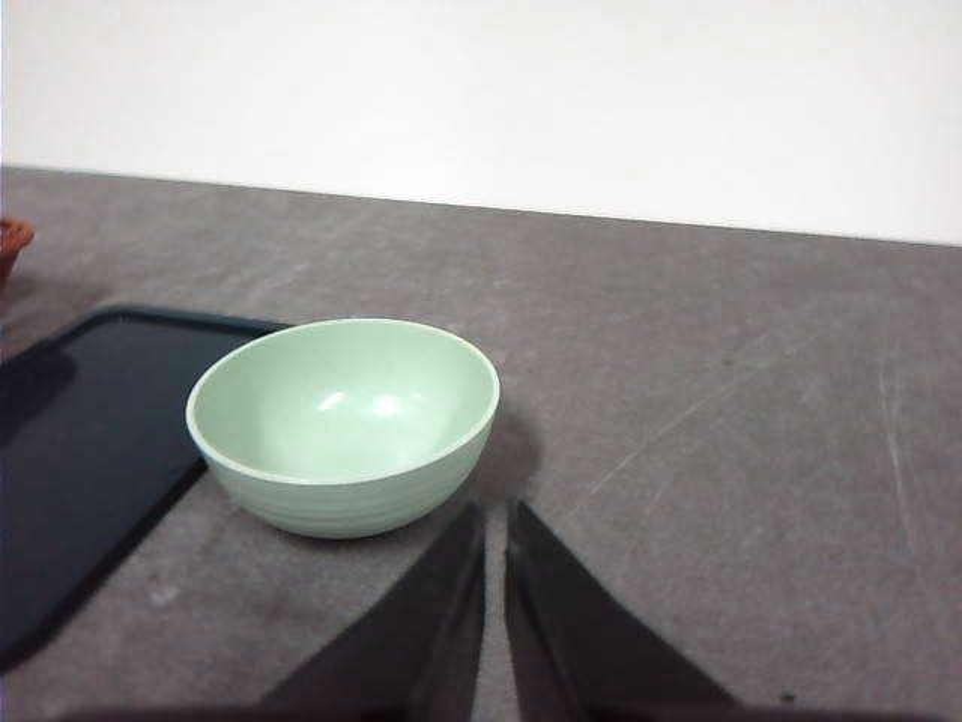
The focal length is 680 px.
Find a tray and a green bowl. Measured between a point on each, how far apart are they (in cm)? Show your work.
Tray: pixel (84, 452), depth ≈ 34.5 cm
Green bowl: pixel (343, 424), depth ≈ 37.3 cm
Offset across the image ≈ 12.4 cm
Depth offset = 37.3 - 34.5 = 2.8 cm
Distance = √(offset across the image² + depth offset²) = √(12.4² + 2.8²) = 12.7 cm
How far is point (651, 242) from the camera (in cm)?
65.0
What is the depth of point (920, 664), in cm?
25.5
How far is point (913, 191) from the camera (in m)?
0.643
